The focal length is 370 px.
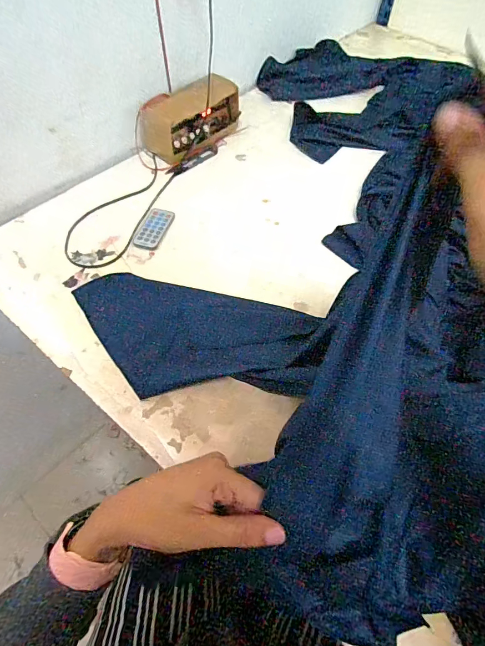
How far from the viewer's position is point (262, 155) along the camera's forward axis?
2.378 ft

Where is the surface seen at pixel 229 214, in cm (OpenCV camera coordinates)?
(-2.1, -18.0, 63.3)

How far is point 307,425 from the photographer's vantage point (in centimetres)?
41.7

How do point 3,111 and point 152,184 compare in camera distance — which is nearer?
point 3,111

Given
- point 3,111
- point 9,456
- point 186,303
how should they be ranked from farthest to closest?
point 9,456
point 3,111
point 186,303

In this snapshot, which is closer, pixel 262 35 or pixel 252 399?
pixel 252 399

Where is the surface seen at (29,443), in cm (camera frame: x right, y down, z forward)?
(-60.6, 34.7, 106.6)

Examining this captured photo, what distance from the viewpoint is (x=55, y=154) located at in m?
0.628

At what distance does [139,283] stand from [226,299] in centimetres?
12.8

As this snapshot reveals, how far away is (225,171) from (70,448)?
3.236ft

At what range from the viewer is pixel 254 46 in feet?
2.663

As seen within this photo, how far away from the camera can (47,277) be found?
550 mm

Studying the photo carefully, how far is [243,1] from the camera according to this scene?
0.753 m

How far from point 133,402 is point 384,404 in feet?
0.959

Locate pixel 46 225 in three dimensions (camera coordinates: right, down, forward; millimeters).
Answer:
(-303, -149, 602)

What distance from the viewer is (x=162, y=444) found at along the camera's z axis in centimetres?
42.5

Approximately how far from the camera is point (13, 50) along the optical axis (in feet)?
1.692

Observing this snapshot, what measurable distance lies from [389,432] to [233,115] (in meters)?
0.641

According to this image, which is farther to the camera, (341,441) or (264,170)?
(264,170)

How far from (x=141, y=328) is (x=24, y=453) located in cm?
84.1

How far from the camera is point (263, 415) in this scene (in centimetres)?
43.3

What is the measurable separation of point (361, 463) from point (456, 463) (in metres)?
0.093

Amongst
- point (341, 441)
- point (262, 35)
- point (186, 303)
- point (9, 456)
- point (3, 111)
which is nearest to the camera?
point (341, 441)
